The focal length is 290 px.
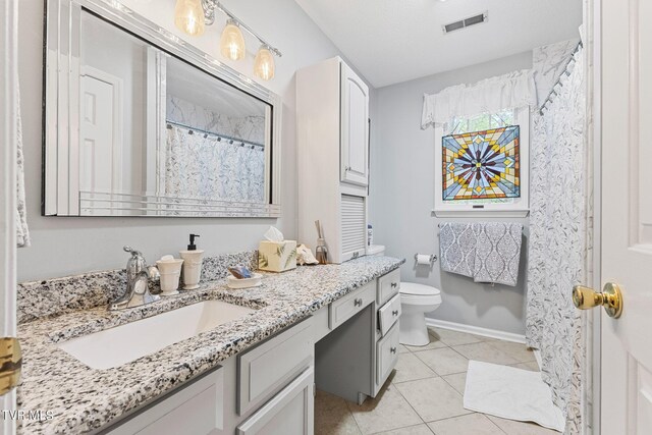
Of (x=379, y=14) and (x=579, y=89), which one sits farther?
(x=379, y=14)

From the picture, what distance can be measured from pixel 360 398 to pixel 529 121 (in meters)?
2.53

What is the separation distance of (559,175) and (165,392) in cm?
209

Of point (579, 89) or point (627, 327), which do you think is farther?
point (579, 89)

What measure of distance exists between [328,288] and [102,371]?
2.50 ft

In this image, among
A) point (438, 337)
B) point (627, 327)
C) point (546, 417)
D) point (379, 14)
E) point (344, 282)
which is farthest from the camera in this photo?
point (438, 337)

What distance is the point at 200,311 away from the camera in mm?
1066

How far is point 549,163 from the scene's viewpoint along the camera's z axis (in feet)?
6.44

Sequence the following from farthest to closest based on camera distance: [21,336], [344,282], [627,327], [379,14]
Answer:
[379,14]
[344,282]
[21,336]
[627,327]

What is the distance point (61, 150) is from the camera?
2.81ft

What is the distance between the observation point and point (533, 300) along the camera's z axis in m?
2.27

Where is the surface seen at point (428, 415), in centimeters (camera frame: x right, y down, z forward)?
(57, 110, 162)

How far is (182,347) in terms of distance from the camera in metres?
0.64

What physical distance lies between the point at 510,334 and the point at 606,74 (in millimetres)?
2544

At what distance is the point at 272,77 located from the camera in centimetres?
160

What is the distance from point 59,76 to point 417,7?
2039mm

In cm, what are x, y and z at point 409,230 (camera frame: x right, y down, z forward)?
(85, 14, 299)

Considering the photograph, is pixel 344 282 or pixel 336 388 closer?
pixel 344 282

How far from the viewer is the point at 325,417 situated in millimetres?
1603

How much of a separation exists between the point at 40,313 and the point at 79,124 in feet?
1.81

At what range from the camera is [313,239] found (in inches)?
72.0

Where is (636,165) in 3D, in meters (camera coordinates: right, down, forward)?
(0.57, -0.10, 0.54)

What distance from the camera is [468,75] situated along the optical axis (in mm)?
2736
